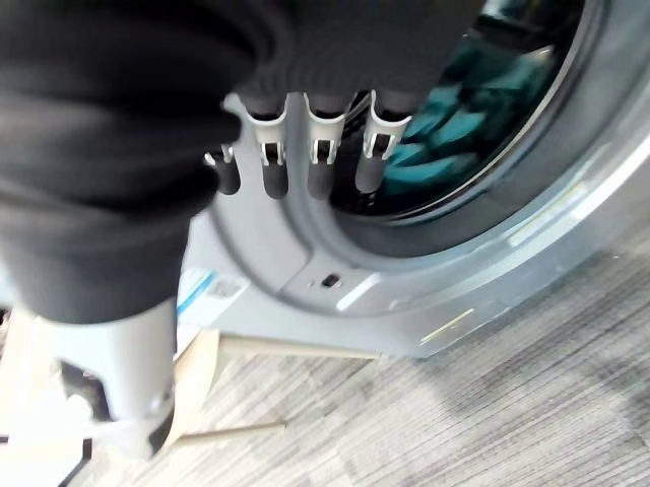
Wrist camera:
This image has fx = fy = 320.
I need to know: is pixel 471,386 over 90 cm from the camera? Nope.
Please tell me whether pixel 339,252 or pixel 515,358 is farther from the camera. Answer in a sentence. In terms of distance to the camera, between pixel 339,252 and pixel 515,358 the larger belongs to pixel 515,358.
How far away from the viewer does pixel 242,468 sit? Answer in a sentence. The estimated depth of pixel 242,468 from the camera is 84.8 cm.
I need to know if pixel 211,262 is closer than 40 cm to the camera. Yep.
